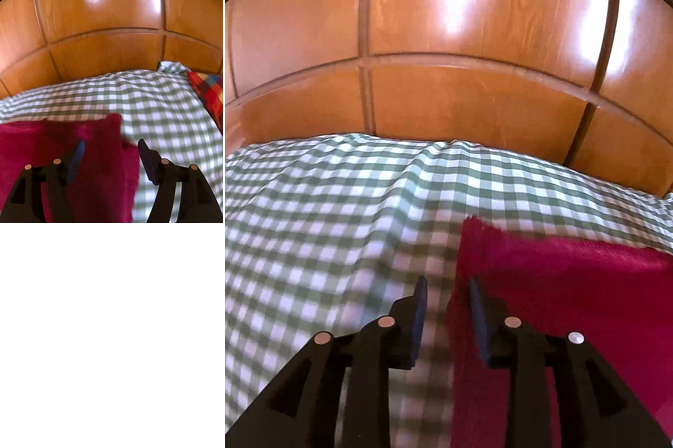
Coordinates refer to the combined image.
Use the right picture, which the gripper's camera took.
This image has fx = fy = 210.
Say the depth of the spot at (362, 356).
2 inches.

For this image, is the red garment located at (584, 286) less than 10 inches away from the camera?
Yes.

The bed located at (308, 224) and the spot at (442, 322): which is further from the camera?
The bed located at (308, 224).

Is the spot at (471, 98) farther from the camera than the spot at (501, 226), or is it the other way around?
The spot at (471, 98).

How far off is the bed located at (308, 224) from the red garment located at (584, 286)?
11 inches.

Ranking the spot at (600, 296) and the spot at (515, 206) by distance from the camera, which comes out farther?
The spot at (515, 206).

